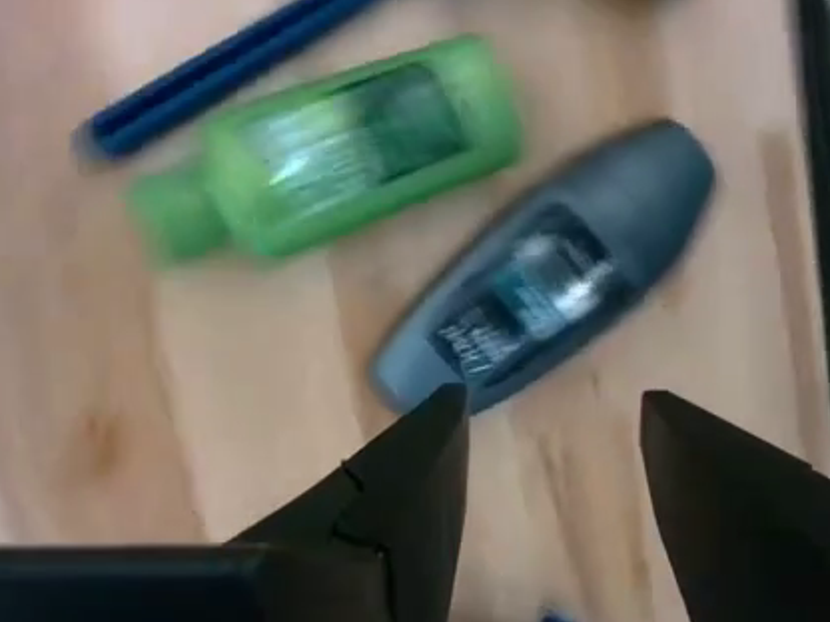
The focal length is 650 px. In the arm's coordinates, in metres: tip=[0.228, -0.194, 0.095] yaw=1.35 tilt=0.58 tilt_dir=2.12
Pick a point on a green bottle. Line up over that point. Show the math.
Green bottle: at (334, 144)
Where the gripper would land: (404, 380)
Offset right in the image ≈ -0.027 m
Offset up in the image ≈ 0.060 m
Image right, in the arm's axes = (cos(yaw), sin(yaw)) = (cos(1.35), sin(1.35)) = (0.219, 0.976)
Image up, in the arm's axes = (-sin(yaw), cos(yaw)) = (-0.976, 0.219)
Move = offset right * image right + offset up * image up = -0.027 * (0.219, 0.976) + 0.060 * (-0.976, 0.219) = (-0.064, -0.013) m
Goal = tip + move = (0.228, -0.194) + (-0.064, -0.013) = (0.164, -0.207) m
Distance to move = sqrt((-0.064)^2 + (-0.013)^2) = 0.065 m
Lined up to begin with (within 0.02 m)? 0.065 >= 0.02, so no
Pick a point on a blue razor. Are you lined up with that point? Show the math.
Blue razor: at (254, 46)
Where the gripper would land: (404, 380)
Offset right in the image ≈ -0.044 m
Offset up in the image ≈ 0.088 m
Image right, in the arm's axes = (cos(yaw), sin(yaw)) = (cos(1.35), sin(1.35)) = (0.219, 0.976)
Image up, in the arm's axes = (-sin(yaw), cos(yaw)) = (-0.976, 0.219)
Move = offset right * image right + offset up * image up = -0.044 * (0.219, 0.976) + 0.088 * (-0.976, 0.219) = (-0.096, -0.024) m
Goal = tip + move = (0.228, -0.194) + (-0.096, -0.024) = (0.132, -0.218) m
Distance to move = sqrt((-0.096)^2 + (-0.024)^2) = 0.099 m
Lined up (within 0.02 m)? 0.099 >= 0.02, so no
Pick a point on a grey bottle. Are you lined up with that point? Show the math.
Grey bottle: at (545, 296)
Where the gripper would land: (404, 380)
Offset right in the image ≈ 0.028 m
Offset up in the image ≈ 0.024 m
Image right, in the arm's axes = (cos(yaw), sin(yaw)) = (cos(1.35), sin(1.35)) = (0.219, 0.976)
Image up, in the arm's axes = (-sin(yaw), cos(yaw)) = (-0.976, 0.219)
Move = offset right * image right + offset up * image up = 0.028 * (0.219, 0.976) + 0.024 * (-0.976, 0.219) = (-0.017, 0.033) m
Goal = tip + move = (0.228, -0.194) + (-0.017, 0.033) = (0.211, -0.161) m
Distance to move = sqrt((-0.017)^2 + 0.033^2) = 0.037 m
Lined up (within 0.02 m)? 0.037 >= 0.02, so no
